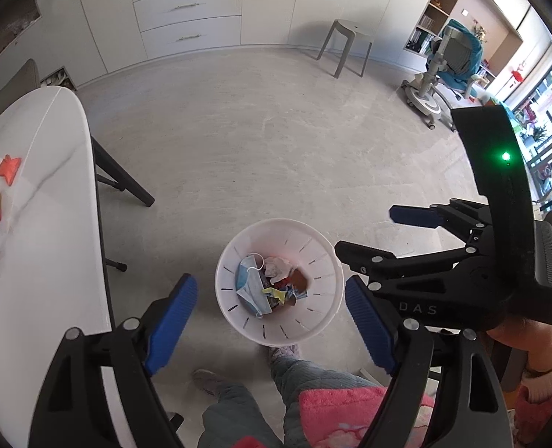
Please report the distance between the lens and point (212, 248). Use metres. around 0.935 m
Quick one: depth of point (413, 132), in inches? around 53.5 in
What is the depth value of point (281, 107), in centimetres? around 124.8 cm
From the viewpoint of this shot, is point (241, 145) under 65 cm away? no
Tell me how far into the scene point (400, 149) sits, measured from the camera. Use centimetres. around 127.3 cm
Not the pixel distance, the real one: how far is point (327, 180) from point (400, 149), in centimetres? around 64.4 cm
